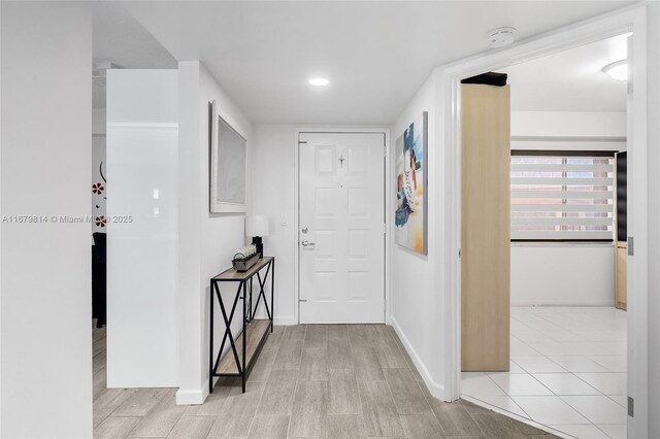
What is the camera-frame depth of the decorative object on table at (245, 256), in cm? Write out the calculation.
Opposite edges: (232, 267), (257, 251)
True span across the view: about 26.0 cm
Apparent span = sqrt((257 - 232)^2 + (267 - 251)^2) = 30 px
Focal length: about 370 px
Depth = focal length * true span / apparent span = 370 * 26.0 / 30 = 320.7 cm
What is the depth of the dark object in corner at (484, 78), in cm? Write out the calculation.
Opposite edges: (461, 79), (507, 82)
True span across the view: about 36.4 cm
Apparent span = sqrt((507 - 461)^2 + (82 - 79)^2) = 46 px
Depth = focal length * true span / apparent span = 370 * 36.4 / 46 = 292.8 cm
